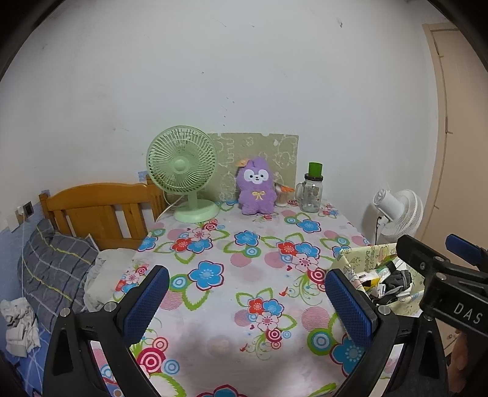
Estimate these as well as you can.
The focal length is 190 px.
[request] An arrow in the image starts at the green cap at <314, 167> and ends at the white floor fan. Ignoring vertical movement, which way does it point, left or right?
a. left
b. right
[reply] b.
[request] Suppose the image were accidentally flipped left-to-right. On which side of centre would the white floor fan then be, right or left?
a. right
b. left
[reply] b.
